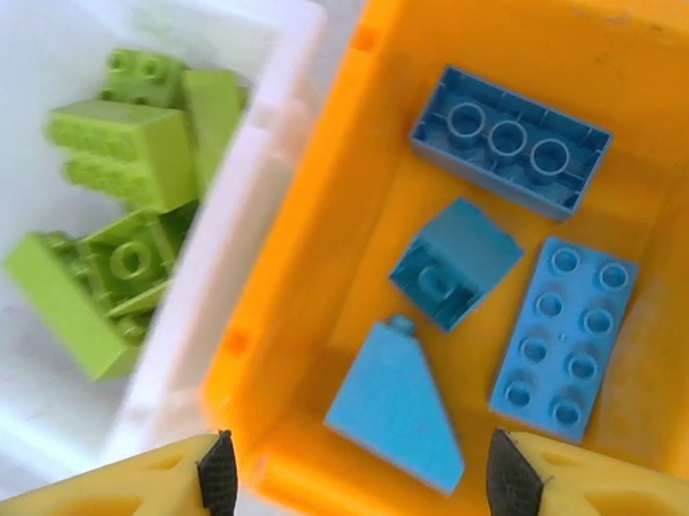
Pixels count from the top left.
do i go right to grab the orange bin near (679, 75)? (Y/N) Y
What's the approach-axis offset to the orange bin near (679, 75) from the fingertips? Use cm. 8.5 centimetres
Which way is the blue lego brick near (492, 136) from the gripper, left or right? Right
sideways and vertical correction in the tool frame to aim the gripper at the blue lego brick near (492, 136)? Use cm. Right 4.7 centimetres / up 3.2 centimetres
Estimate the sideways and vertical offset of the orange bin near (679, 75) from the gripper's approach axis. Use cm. Right 8.9 centimetres / up 5.6 centimetres
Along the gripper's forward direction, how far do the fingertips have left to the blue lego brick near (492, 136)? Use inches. 4.5 inches
